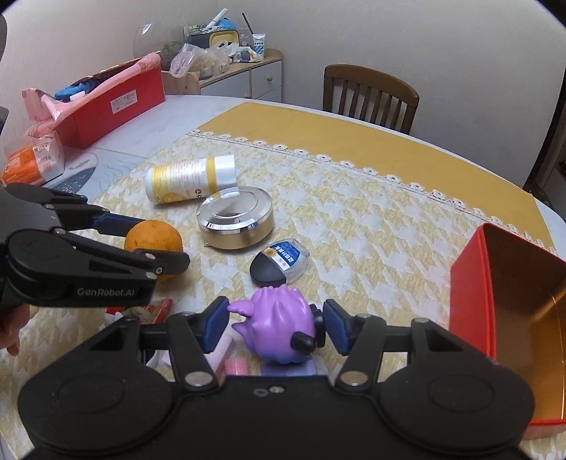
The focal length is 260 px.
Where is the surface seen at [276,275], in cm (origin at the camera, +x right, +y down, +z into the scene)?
(-0.2, 2.7, 21.8)

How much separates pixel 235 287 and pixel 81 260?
0.14 m

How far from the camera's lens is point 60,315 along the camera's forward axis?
189 millimetres

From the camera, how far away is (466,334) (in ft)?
0.51

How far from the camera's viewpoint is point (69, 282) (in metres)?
0.09

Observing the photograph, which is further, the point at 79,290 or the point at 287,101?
the point at 287,101

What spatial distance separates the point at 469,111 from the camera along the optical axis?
2.597 ft

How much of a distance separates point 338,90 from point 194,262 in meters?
1.09

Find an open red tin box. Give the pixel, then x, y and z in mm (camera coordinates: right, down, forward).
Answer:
(471, 297), at (158, 45, 170)

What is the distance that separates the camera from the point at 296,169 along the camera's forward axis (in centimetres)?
34.7

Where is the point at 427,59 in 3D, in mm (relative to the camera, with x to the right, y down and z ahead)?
(600, -733, 741)

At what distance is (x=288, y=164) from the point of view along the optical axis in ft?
1.17

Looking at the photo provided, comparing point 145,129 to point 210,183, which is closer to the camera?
point 210,183

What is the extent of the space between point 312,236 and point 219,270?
0.323 feet

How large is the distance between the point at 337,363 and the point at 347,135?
37.9 centimetres

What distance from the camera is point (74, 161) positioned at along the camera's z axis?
412 mm

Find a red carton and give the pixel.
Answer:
(110, 106)

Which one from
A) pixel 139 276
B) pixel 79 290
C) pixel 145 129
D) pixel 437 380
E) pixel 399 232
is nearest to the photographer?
pixel 437 380

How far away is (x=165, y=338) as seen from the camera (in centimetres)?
8.6
